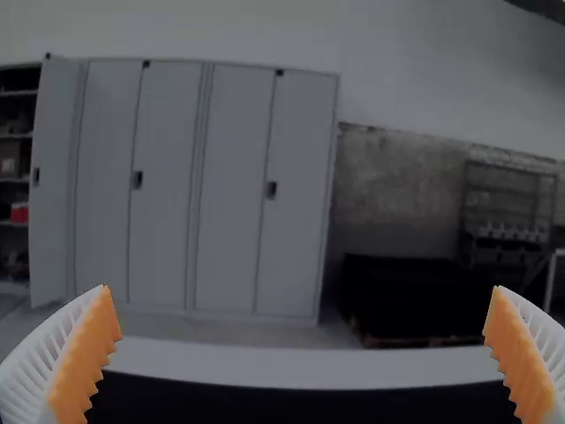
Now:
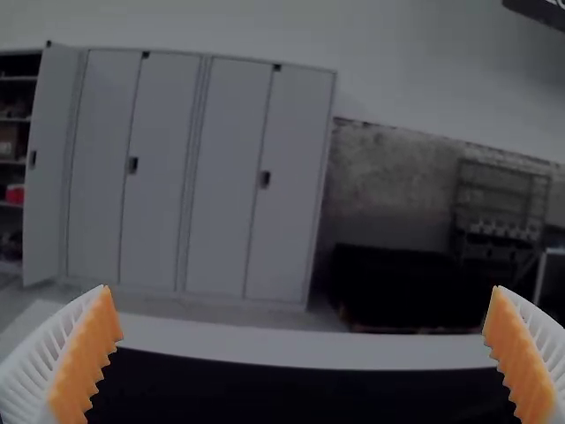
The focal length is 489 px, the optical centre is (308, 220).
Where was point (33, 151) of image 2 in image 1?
[37, 168]
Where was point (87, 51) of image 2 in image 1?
[88, 63]
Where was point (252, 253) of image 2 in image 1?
[261, 264]
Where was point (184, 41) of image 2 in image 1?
[185, 52]
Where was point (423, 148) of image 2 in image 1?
[429, 153]
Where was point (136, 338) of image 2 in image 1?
[145, 360]
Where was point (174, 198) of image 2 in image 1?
[180, 211]
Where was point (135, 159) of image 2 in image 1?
[139, 173]
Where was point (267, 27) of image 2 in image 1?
[269, 36]
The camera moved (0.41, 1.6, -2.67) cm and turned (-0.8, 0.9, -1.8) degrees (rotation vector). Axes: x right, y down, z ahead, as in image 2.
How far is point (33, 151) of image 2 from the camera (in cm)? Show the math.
Match in image 1: (37, 168)
Lens distortion: too large to triangulate
Estimated depth ~ 283.1 cm
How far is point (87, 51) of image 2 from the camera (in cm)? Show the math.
Match in image 1: (88, 63)
Lens distortion: too large to triangulate
Estimated depth ~ 311.4 cm
